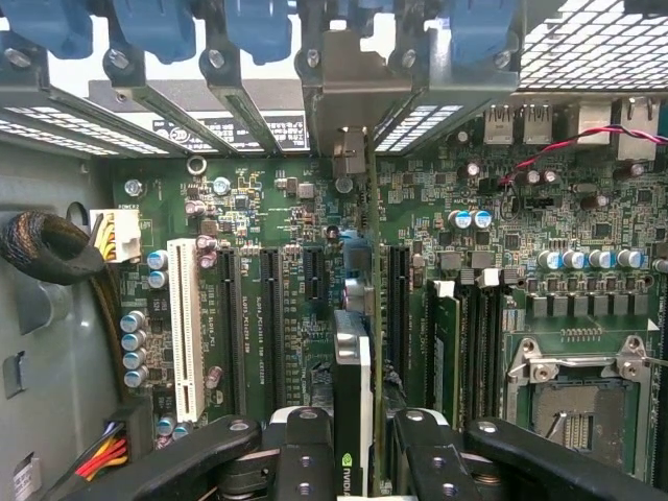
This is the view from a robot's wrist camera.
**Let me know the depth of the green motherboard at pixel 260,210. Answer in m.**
Close to 0.198 m.

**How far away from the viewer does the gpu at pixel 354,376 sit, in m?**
It's roughly 0.128 m from the lens.

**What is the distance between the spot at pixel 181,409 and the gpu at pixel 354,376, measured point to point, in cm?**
About 10.8 cm apart.

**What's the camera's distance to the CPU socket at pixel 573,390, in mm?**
Looks like 210 mm.

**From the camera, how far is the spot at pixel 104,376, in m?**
0.196 m, roughly.

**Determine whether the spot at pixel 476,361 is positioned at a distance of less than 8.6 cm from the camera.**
no

